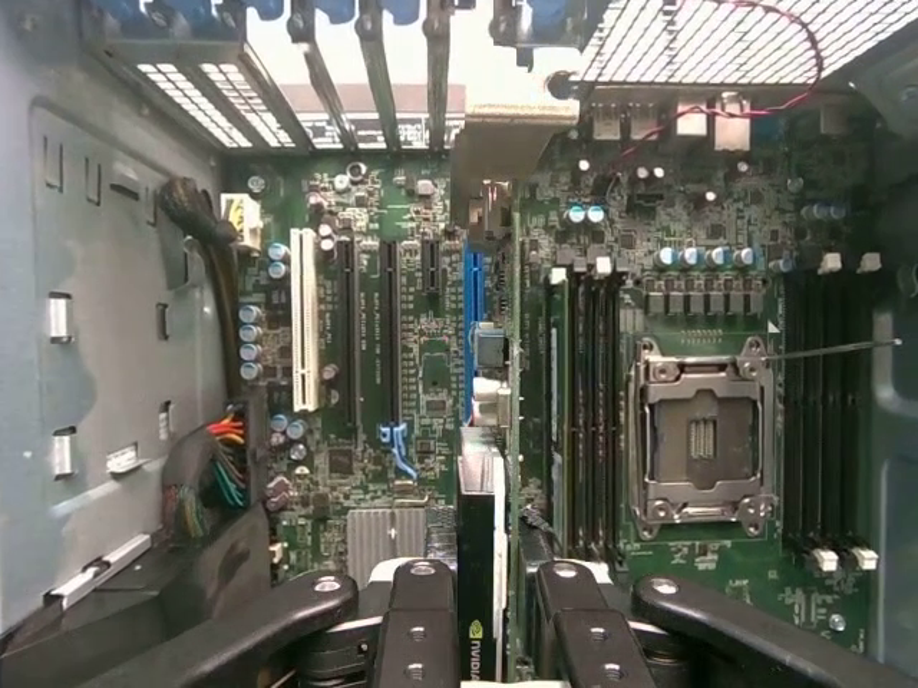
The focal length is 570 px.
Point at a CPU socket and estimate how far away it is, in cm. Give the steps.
Position in the image: (703, 409)
Endpoints: (700, 358), (702, 523)
Apparent size = √((702 - 700)² + (523 - 358)²) = 165 px
Real size ≈ 8.3 cm
Distance = focal length × real size / apparent size = 570 × 8.3 / 165 = 28.7 cm
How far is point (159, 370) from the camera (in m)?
0.215
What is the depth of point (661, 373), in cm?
28.1
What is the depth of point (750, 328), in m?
0.286
